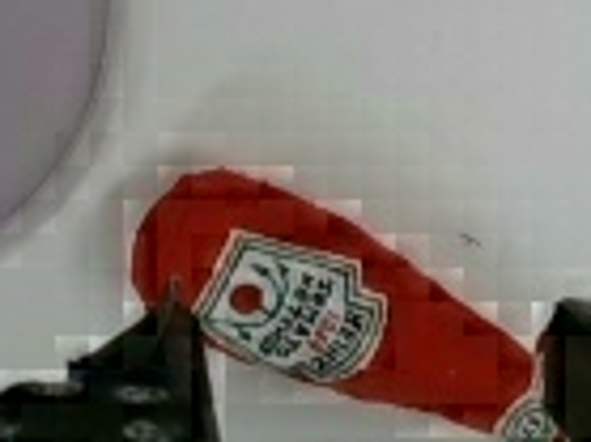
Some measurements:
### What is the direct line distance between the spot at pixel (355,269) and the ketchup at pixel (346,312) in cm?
1.7 cm

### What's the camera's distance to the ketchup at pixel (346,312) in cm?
52.2 cm

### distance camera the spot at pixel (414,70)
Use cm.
53.9 cm

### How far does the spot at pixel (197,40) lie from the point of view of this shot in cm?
51.8 cm

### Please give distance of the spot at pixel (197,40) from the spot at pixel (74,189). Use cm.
7.9 cm

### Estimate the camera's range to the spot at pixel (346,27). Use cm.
53.1 cm

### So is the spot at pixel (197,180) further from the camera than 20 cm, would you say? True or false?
true

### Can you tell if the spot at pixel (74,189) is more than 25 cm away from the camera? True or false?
true

